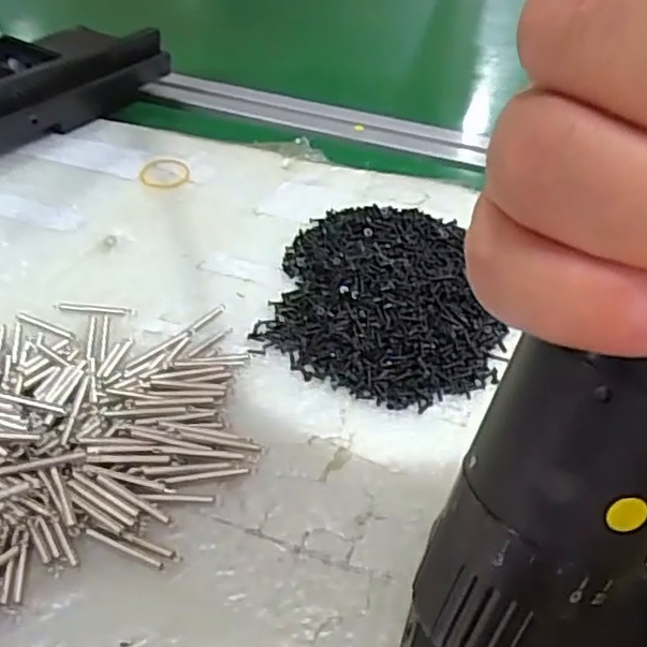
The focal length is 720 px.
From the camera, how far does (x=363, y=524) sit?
0.253 m

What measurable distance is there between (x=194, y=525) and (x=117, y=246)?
179 mm

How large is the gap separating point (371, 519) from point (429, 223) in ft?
0.538

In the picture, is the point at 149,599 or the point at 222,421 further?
the point at 222,421

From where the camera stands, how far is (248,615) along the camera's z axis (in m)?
0.226

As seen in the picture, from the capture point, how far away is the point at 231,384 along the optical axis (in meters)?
0.298

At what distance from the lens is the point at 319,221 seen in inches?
15.16

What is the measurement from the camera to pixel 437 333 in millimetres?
310

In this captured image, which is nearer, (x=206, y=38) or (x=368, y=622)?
(x=368, y=622)

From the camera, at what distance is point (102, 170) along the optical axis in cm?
43.1

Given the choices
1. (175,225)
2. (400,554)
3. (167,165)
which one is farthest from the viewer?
(167,165)

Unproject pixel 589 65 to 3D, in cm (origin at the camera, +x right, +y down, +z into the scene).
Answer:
(3.3, -3.2, 8.9)

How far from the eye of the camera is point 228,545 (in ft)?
0.801

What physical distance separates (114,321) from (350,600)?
17.0cm

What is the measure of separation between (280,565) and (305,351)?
0.335 feet

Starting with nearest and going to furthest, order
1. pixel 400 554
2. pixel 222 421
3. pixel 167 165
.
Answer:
pixel 400 554
pixel 222 421
pixel 167 165

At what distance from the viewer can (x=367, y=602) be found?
9.06 inches

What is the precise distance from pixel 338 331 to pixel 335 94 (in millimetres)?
1017

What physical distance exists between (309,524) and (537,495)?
15.2cm

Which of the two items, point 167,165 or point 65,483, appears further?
point 167,165

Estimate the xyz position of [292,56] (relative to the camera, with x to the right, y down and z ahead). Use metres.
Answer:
(-0.052, -0.447, 1.203)

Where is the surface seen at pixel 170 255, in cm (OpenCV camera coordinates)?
(-7.9, -3.5, 36.9)

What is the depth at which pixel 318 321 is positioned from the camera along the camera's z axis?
12.66 inches
